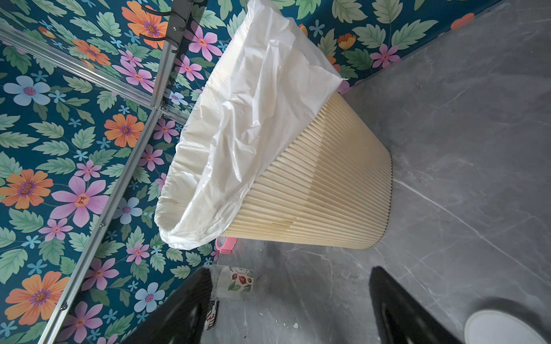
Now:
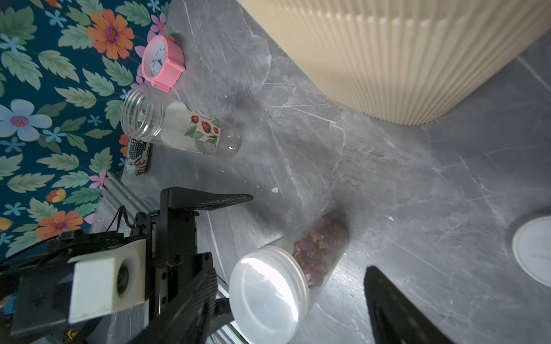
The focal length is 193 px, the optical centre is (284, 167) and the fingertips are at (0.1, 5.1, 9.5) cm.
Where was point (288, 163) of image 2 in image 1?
[301, 297]
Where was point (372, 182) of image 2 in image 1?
[357, 303]
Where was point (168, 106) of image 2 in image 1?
[221, 270]
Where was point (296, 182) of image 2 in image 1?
[308, 314]
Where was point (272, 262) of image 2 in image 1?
out of view
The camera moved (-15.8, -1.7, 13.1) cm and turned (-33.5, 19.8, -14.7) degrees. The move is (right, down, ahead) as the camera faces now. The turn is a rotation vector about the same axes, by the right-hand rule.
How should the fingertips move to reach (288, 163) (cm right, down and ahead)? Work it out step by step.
In image 1: (301, 297)
Lens distortion: small
With the camera's turn undone = (301, 297) rotated by (33.5, -19.8, 14.7) degrees = (219, 163)
Shift in x = 219 − 288 = -69 px
Pixels from centre = 219 − 284 = -65 px
Depth = (focal length × move right − pixels from centre × move ahead) ÷ shift = (193 × (-15.8) − (-65) × 13.1) ÷ (-69) = (-3049.4 − (-851.5)) ÷ (-69) = -2197.9 ÷ (-69) = 31.9 cm
Right of the camera = (x − centre x) × depth ÷ focal length = (288 − 284) × 31.9 ÷ 193 = 0.7 cm
Down from the camera = (y − centre y) × depth ÷ focal length = (163 − 167) × 31.9 ÷ 193 = -0.7 cm
Offset = (right, down, depth) − fingertips = (0.7, -0.7, 31.9) − (0.1, 5.1, 9.5) = (0.6, -5.8, 22.4) cm
If I closed now, would that point be between the fingertips? no
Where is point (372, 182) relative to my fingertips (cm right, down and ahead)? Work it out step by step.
In image 1: (357, 303)
Lens distortion: small
With the camera's turn undone = (357, 303) rotated by (33.5, -19.8, 14.7) degrees = (264, 173)
Shift in x = 264 − 372 = -108 px
Pixels from centre = 264 − 284 = -20 px
Depth = (focal length × move right − pixels from centre × move ahead) ÷ shift = (193 × (-15.8) − (-20) × 13.1) ÷ (-108) = (-3049.4 − (-262)) ÷ (-108) = -2787.4 ÷ (-108) = 25.8 cm
Right of the camera = (x − centre x) × depth ÷ focal length = (372 − 284) × 25.8 ÷ 193 = 11.8 cm
Down from the camera = (y − centre y) × depth ÷ focal length = (182 − 167) × 25.8 ÷ 193 = 2.0 cm
Offset = (right, down, depth) − fingertips = (11.8, 2.0, 25.8) − (0.1, 5.1, 9.5) = (11.7, -3.1, 16.3) cm
If I closed now, would that point be between the fingertips? no
